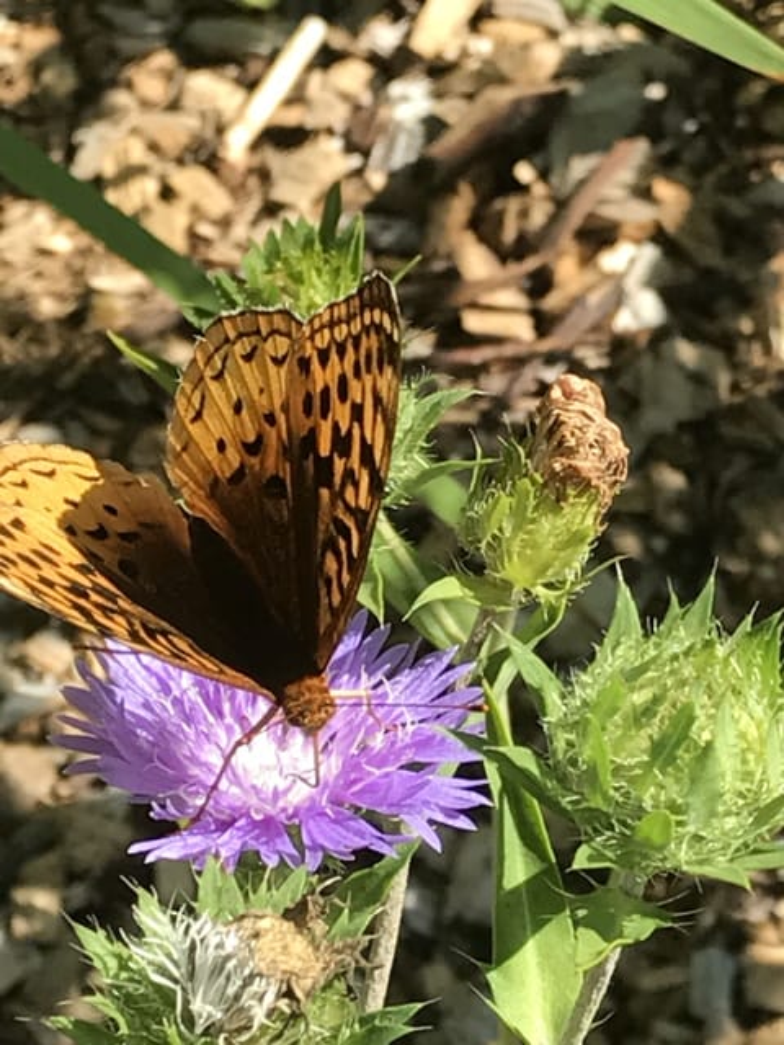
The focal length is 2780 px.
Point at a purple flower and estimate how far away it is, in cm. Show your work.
Position in the image: (281, 760)
Endpoints: (59, 740), (474, 760)
Size in the image = √((474 - 59)² + (760 - 740)²) = 415 px
Actual size ≈ 4.8 cm
Depth = focal length × actual size / size in the image = 2780 × 4.8 / 415 = 32.2 cm
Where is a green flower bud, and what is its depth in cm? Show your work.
Position in the image: (549, 495)
Endpoints: (510, 586), (595, 386)
Size in the image = √((595 - 510)² + (586 - 386)²) = 217 px
Actual size ≈ 2.5 cm
Depth = focal length × actual size / size in the image = 2780 × 2.5 / 217 = 32.0 cm
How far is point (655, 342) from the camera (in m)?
0.473
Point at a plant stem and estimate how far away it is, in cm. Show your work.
Position in the image: (384, 944)
Endpoints: (369, 1011), (407, 862)
Size in the image = √((407 - 369)² + (1011 - 862)²) = 154 px
Actual size ≈ 1.8 cm
Depth = focal length × actual size / size in the image = 2780 × 1.8 / 154 = 32.5 cm
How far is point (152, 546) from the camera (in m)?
0.318
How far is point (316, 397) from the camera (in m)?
0.303
